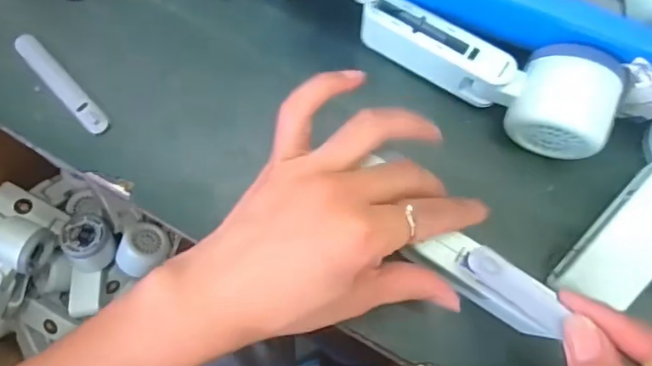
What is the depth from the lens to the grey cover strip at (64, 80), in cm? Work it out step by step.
Edge pixels: (18, 36), (106, 131)
Real span across the view ≈ 9.1 cm
Span in pixels = √((106 − 18)² + (131 − 36)²) = 129 px
Focal length ≈ 540 px
Distance = focal length × real span / span in pixels = 540 × 9.1 / 129 = 38.1 cm
